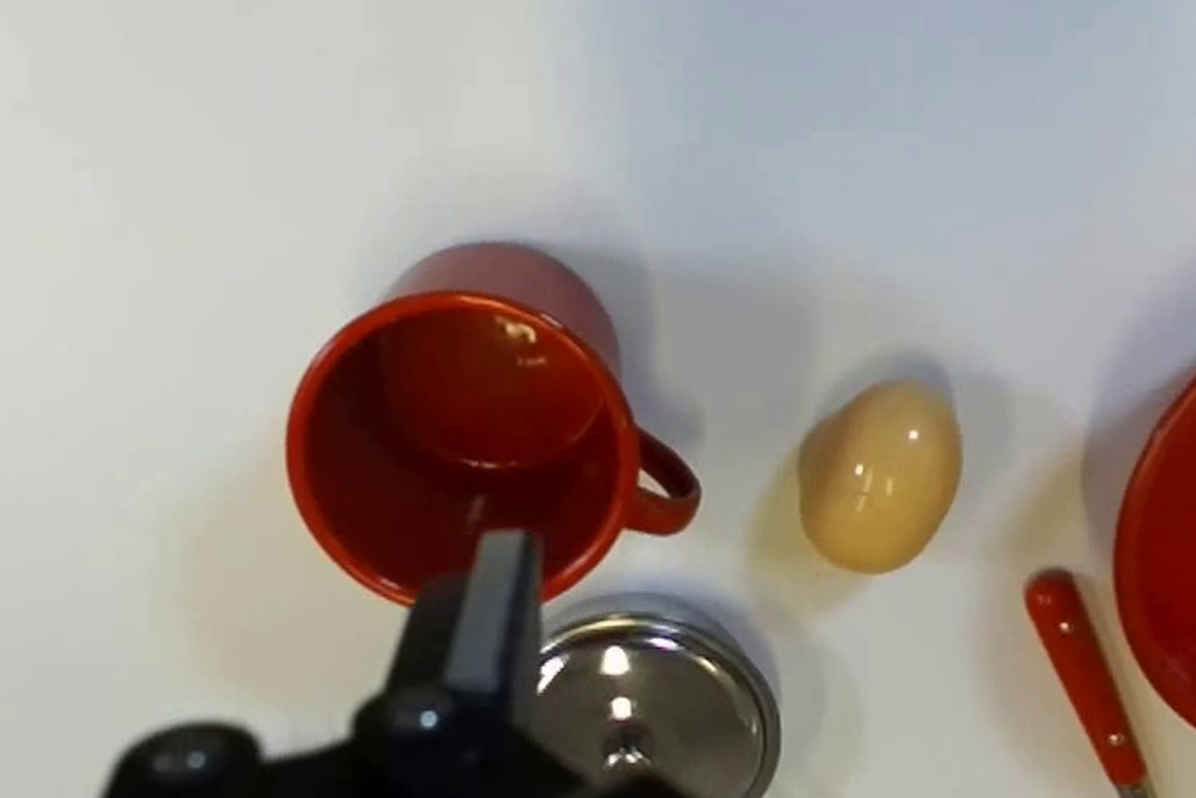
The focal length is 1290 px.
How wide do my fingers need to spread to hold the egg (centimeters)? 5.8 cm
